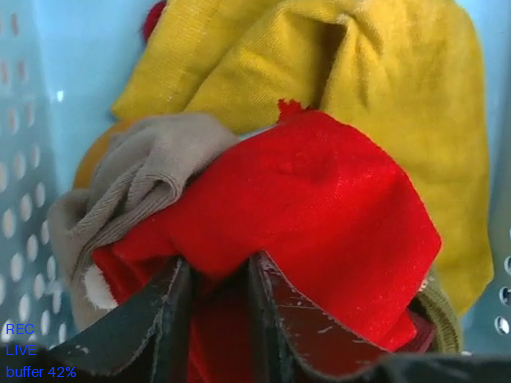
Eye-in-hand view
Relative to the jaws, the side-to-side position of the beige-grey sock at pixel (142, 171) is 2.3 centimeters to the left.
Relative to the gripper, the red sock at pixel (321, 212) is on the right.
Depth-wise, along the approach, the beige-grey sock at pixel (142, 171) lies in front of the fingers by 1.9 centimeters.
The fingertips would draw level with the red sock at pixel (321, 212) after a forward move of 0.9 centimeters.
